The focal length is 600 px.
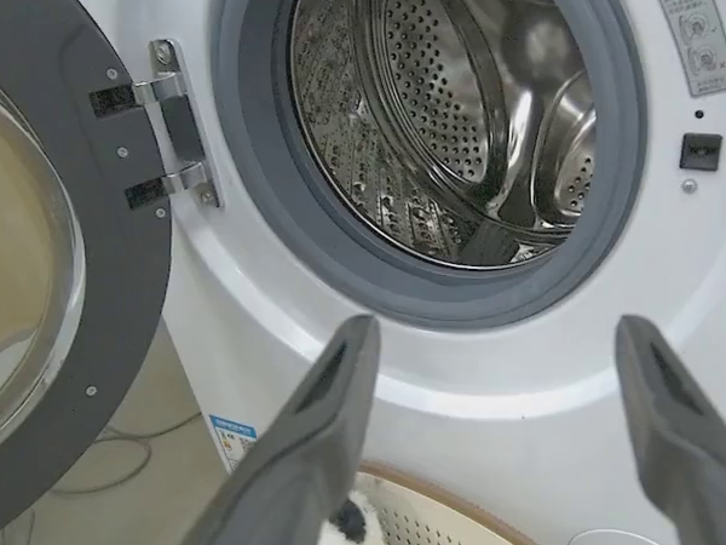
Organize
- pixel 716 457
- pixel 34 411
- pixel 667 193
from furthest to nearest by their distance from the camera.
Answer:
pixel 34 411, pixel 667 193, pixel 716 457

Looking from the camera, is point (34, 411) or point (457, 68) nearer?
point (34, 411)

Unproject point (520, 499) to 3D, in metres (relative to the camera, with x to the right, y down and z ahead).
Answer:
(0.145, 0.212, 0.529)

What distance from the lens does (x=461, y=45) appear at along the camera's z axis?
0.75 meters

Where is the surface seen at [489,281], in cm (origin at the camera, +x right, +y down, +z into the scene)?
(10.4, 0.7, 48.1)

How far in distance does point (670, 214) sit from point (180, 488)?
751 mm

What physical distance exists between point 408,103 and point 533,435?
18.22 inches

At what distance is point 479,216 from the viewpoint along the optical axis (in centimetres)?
85.6

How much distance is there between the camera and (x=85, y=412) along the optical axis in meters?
0.53

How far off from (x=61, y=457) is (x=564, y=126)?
63.8 cm

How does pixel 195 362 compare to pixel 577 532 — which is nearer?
pixel 577 532

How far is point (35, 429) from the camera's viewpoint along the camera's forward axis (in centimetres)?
50.2

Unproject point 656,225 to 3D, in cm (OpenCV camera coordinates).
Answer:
(19.2, -3.2, 36.5)

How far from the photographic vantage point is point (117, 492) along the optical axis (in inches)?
34.64

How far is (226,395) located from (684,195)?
0.53 m

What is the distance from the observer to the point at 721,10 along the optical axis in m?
0.29

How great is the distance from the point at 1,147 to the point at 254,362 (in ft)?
0.96

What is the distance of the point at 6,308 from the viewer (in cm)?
48.3

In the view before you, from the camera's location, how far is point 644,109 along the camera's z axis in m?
0.34

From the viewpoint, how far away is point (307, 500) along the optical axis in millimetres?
80

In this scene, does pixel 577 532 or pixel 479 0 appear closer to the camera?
pixel 577 532

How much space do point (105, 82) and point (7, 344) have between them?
0.21m

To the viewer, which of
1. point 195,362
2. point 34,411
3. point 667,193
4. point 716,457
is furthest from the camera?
point 195,362
